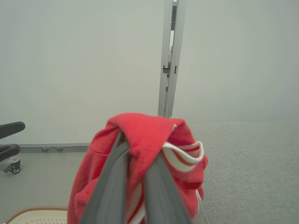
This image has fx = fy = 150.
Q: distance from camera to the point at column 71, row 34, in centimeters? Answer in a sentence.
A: Relative to the camera, the point at column 71, row 34 sits at a depth of 56.9 cm.
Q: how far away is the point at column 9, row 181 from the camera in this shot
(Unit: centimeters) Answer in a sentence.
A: In this image, the depth of the point at column 9, row 181 is roughly 61.2 cm.
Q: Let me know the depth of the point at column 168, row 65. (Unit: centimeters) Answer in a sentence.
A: The point at column 168, row 65 appears at a camera distance of 69.3 cm.
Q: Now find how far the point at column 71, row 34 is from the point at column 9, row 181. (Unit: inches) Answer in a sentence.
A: Going straight from the point at column 9, row 181 to the point at column 71, row 34 covers 28.5 in.
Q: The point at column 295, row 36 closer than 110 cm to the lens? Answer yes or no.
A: Yes
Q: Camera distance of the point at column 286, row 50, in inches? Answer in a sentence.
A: Relative to the camera, the point at column 286, row 50 sits at a depth of 27.8 in.
